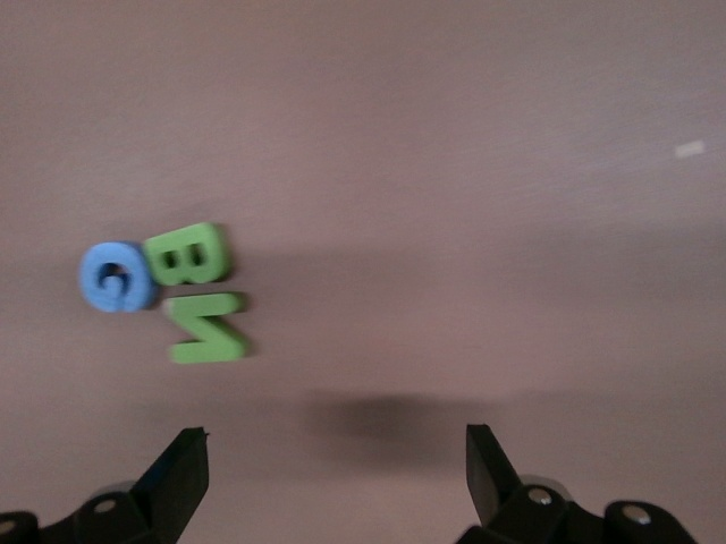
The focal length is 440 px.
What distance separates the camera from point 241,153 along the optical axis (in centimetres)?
18.4

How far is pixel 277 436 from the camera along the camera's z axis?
0.195 m

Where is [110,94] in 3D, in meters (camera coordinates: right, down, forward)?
(-0.110, -0.077, 0.187)

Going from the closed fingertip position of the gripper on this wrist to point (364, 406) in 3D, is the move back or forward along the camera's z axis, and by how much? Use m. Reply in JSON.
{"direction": "forward", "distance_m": 0.026}

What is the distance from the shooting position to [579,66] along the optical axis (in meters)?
0.168

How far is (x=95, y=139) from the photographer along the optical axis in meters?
0.190

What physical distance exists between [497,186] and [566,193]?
0.089 feet

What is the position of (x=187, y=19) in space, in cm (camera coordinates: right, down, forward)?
(-7.4, -10.6, 18.0)

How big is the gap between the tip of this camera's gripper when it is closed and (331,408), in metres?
0.028

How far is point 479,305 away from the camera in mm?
180

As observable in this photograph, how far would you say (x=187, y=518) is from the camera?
0.131 m

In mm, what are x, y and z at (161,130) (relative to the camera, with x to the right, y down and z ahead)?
(-87, -61, 186)

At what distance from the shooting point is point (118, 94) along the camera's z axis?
187 mm

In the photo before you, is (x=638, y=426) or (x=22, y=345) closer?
(x=638, y=426)

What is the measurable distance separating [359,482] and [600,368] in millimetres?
114

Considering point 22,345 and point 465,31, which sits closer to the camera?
point 465,31

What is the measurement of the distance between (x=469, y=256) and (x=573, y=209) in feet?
0.147

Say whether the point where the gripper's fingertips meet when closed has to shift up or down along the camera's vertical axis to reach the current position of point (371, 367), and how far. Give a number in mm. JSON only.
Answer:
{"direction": "up", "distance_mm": 20}

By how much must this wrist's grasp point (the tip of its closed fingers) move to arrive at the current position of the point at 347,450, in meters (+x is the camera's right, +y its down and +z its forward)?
(0.003, 0.018, 0.029)

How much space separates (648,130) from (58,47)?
24.6 cm

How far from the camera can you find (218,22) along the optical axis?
0.179 meters

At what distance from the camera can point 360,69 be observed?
176 mm

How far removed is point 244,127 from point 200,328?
0.086m

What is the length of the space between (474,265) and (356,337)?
0.057 meters

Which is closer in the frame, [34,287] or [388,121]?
[388,121]
